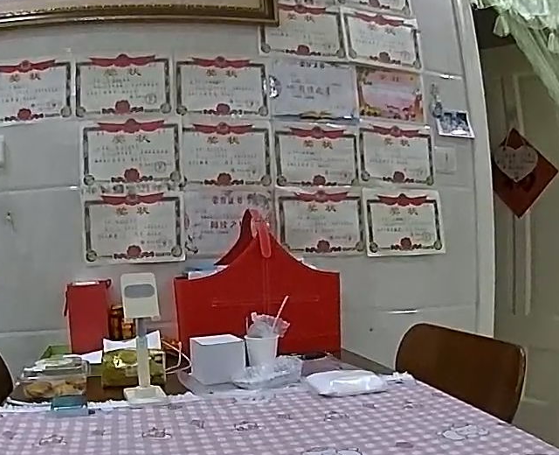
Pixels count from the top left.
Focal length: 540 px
Prompt: The spot at (x=343, y=167) further away than the spot at (x=31, y=302)? True or false?
Response: True

Prompt: Can you tell how far the spot at (x=118, y=25) is from the camera? [m]
Response: 1.45

Prompt: Is the gap between the camera and the spot at (x=141, y=232) smaller than 0.64 m? True or false?
Response: False

Prompt: Is the spot at (x=150, y=7) in front of the spot at (x=535, y=192), as seen from the camera? True or false?
Response: True

Prompt: Give me the range from the camera to the spot at (x=554, y=271). [m]
Response: 2.30

